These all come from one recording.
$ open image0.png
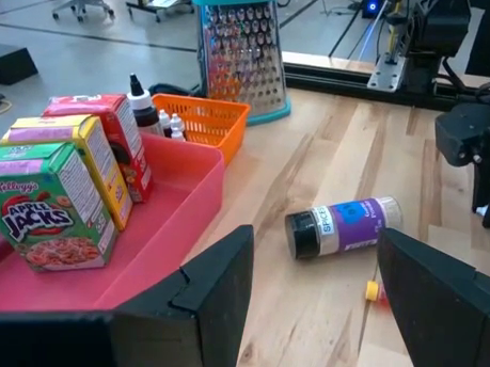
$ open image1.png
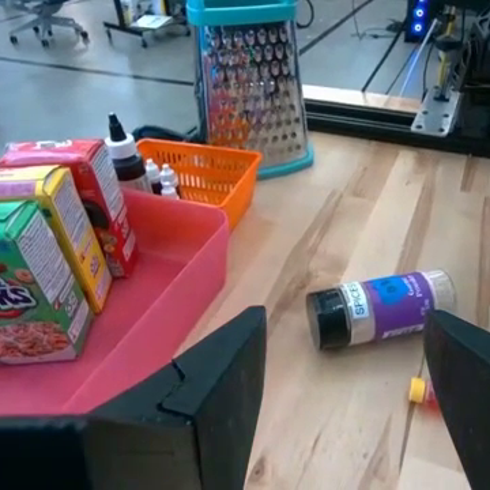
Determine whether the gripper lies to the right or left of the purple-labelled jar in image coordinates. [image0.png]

left

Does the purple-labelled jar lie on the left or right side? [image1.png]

right

